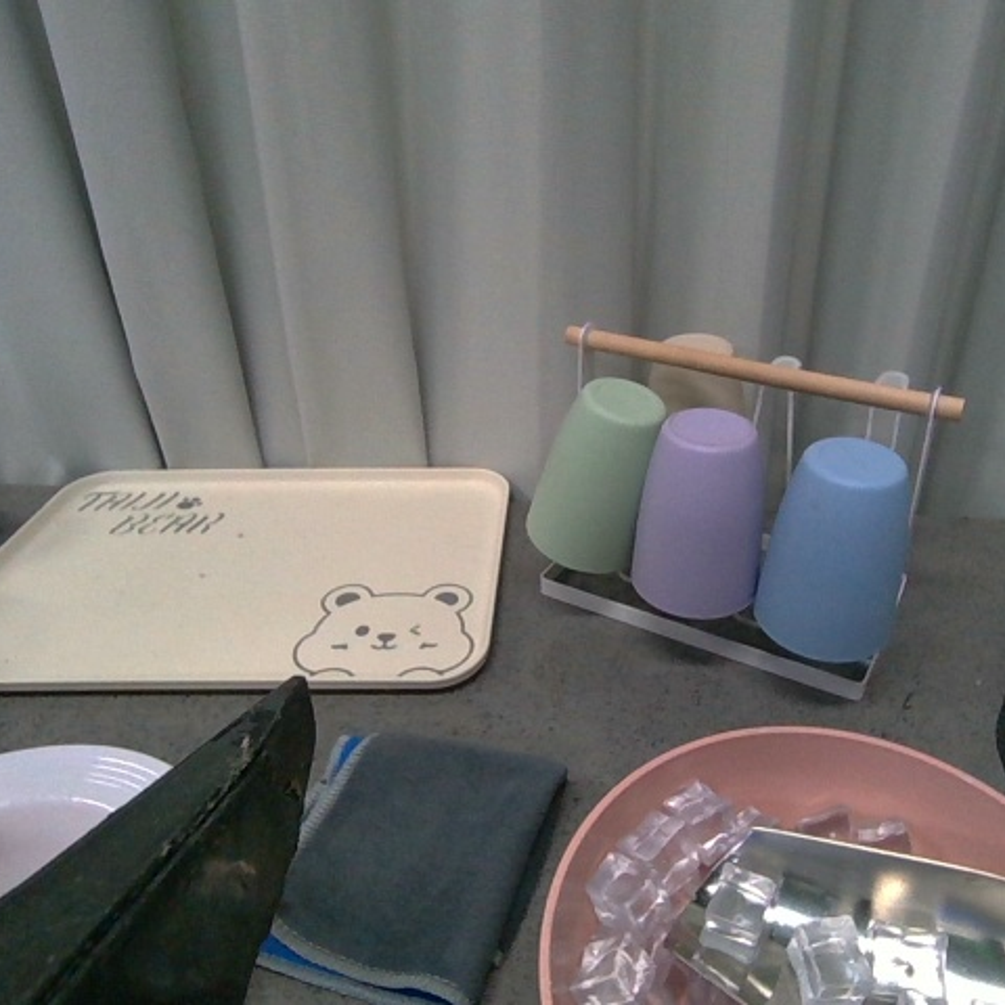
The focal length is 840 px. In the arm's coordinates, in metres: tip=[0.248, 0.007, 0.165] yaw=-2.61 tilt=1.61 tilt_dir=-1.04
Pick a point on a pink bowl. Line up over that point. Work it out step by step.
Pink bowl: at (790, 773)
Where the gripper would land: below the image
Error right in the image ≈ 0.078 m
Error up in the image ≈ 0.177 m
Image right, in the arm's axes = (cos(yaw), sin(yaw)) = (cos(-2.61), sin(-2.61)) = (-0.862, -0.507)
Image up, in the arm's axes = (-sin(yaw), cos(yaw)) = (0.507, -0.862)
Move = error right × image right + error up × image up = 0.078 × (-0.862, -0.507) + 0.177 × (0.507, -0.862) = (0.023, -0.192) m
Goal = tip + move = (0.248, 0.007) + (0.023, -0.192) = (0.271, -0.185) m
Distance to move = √(0.023² + (-0.192)²) = 0.193 m
Lined up before the move (within 0.02 m)? 0.193 ≥ 0.02, so no
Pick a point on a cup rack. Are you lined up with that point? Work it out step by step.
Cup rack: at (733, 637)
Where the gripper would land: below the image
Error right in the image ≈ 0.086 m
Error up in the image ≈ 0.346 m
Image right, in the arm's axes = (cos(yaw), sin(yaw)) = (cos(-2.61), sin(-2.61)) = (-0.862, -0.507)
Image up, in the arm's axes = (-sin(yaw), cos(yaw)) = (0.507, -0.862)
Move = error right × image right + error up × image up = 0.086 × (-0.862, -0.507) + 0.346 × (0.507, -0.862) = (0.101, -0.342) m
Goal = tip + move = (0.248, 0.007) + (0.101, -0.342) = (0.349, -0.335) m
Distance to move = √(0.101² + (-0.342)²) = 0.357 m
Lined up (within 0.02 m)? 0.357 ≥ 0.02, so no
